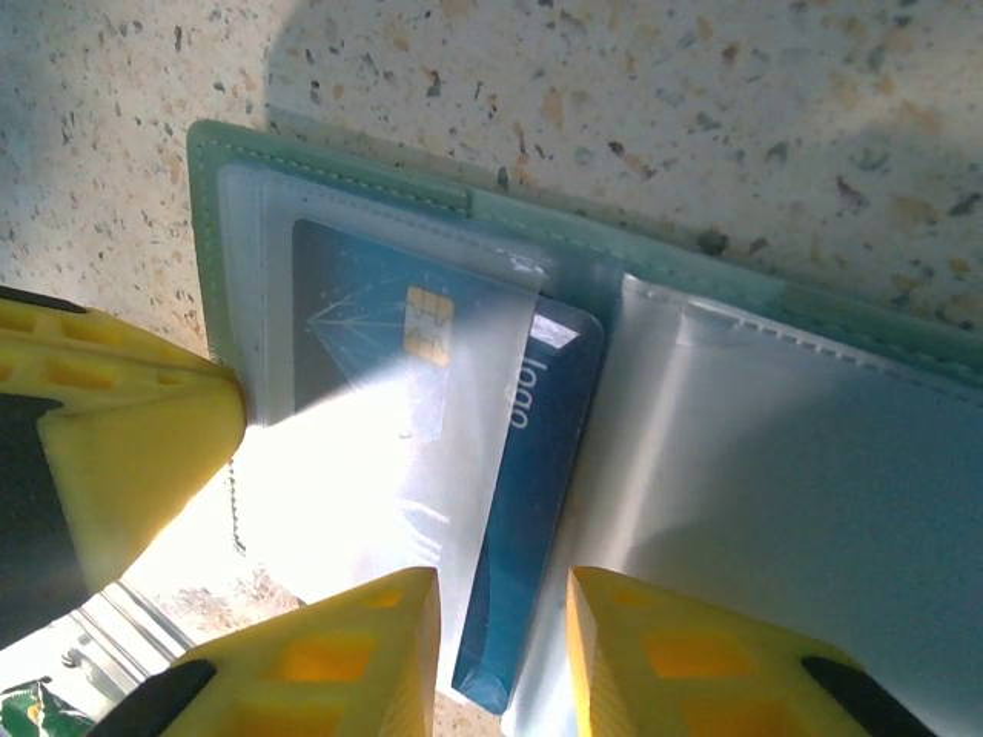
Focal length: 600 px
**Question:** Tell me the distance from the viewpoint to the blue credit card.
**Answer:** 92 mm

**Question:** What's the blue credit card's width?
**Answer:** 11 mm

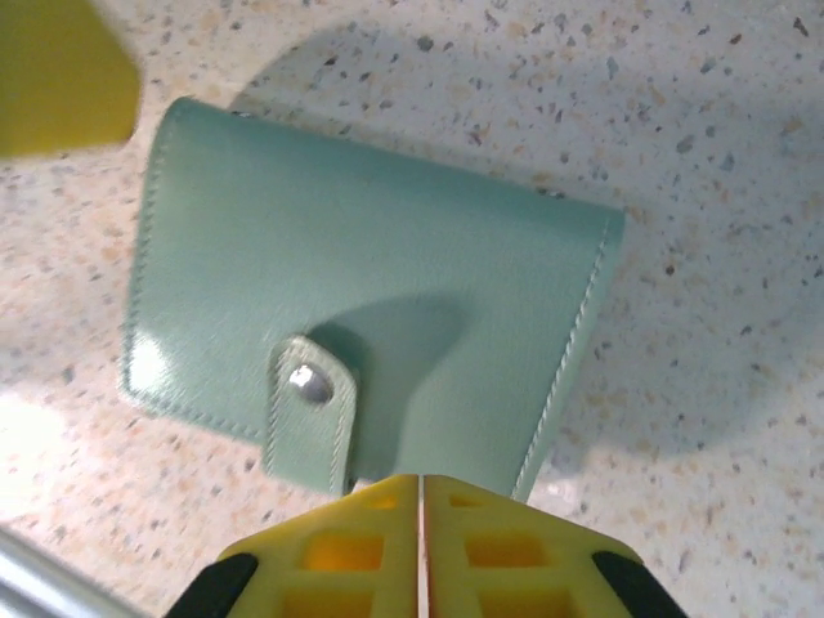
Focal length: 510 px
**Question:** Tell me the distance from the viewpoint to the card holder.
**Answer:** 107 mm

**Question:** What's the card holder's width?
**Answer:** 105 mm

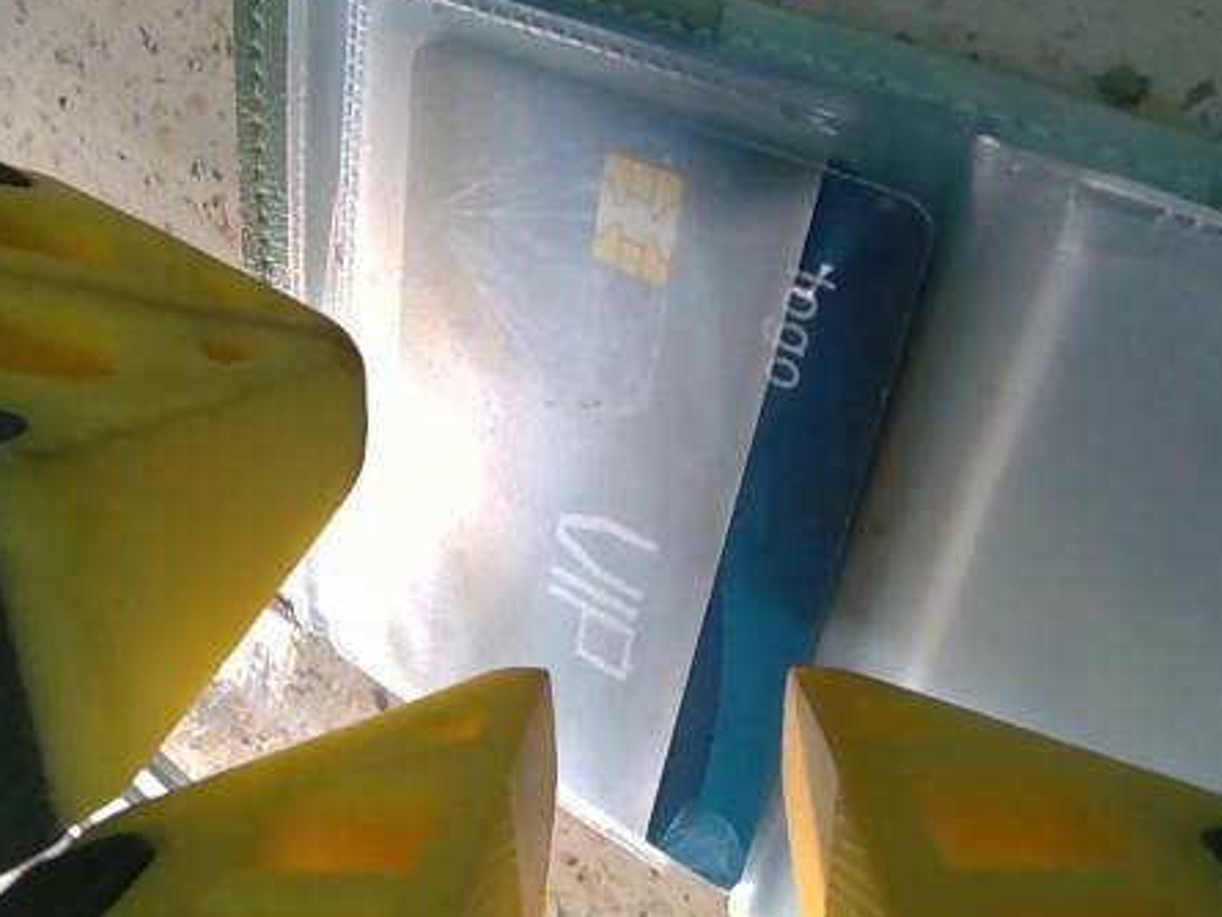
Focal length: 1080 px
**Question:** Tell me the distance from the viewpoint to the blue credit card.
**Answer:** 103 mm

